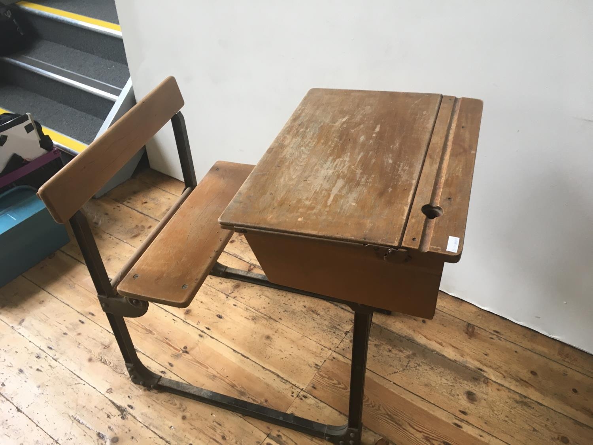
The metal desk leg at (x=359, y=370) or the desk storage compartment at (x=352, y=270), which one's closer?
desk storage compartment

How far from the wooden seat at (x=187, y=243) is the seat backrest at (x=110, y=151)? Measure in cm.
29

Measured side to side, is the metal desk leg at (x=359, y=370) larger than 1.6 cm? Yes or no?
yes

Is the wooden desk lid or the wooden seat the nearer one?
wooden desk lid

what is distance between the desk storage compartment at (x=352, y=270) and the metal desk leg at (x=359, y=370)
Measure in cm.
31

